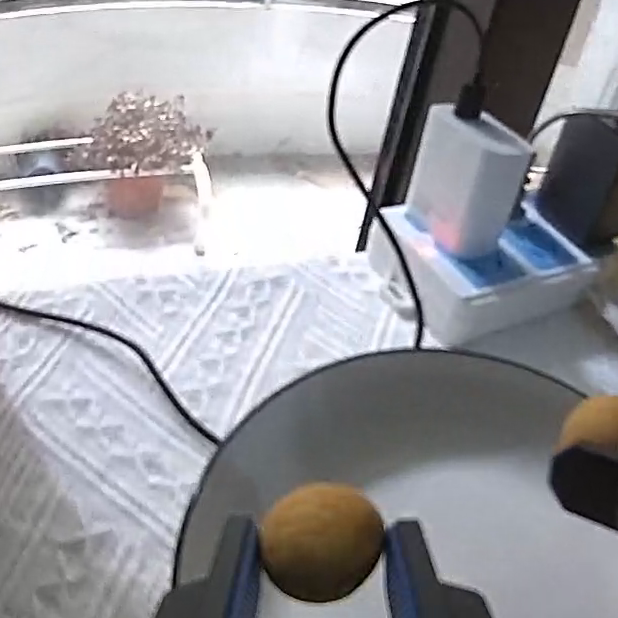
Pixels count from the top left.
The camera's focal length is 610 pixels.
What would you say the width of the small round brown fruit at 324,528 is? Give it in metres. 0.023 m
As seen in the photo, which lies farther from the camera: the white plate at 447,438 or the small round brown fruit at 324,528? the white plate
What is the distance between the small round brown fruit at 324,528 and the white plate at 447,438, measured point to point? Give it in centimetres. 11.2 cm
